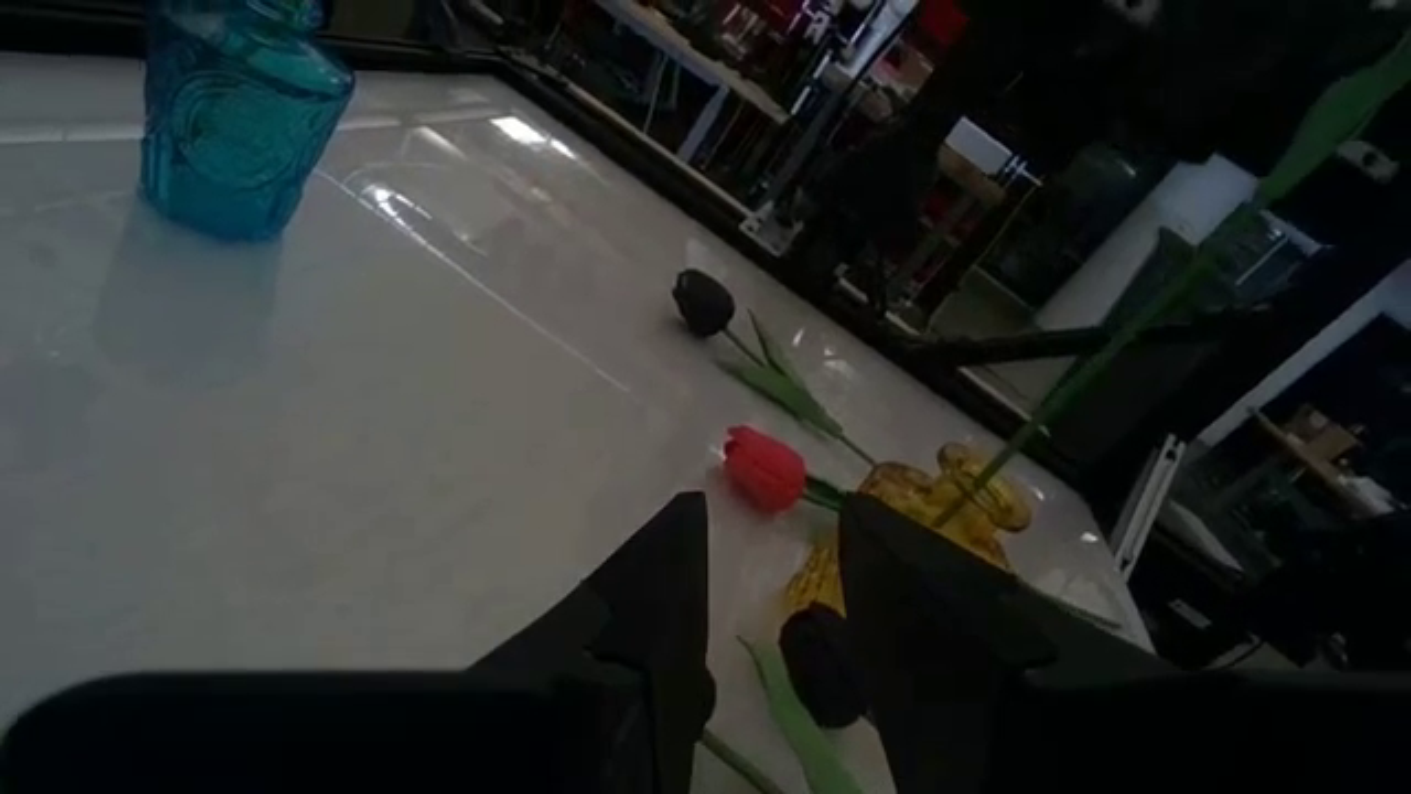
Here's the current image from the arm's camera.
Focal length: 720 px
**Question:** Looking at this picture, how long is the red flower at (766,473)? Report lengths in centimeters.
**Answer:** 5.0

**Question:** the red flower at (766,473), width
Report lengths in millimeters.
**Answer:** 32

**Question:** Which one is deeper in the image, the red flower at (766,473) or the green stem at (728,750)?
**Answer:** red flower

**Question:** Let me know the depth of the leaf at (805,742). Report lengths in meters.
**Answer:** 0.265

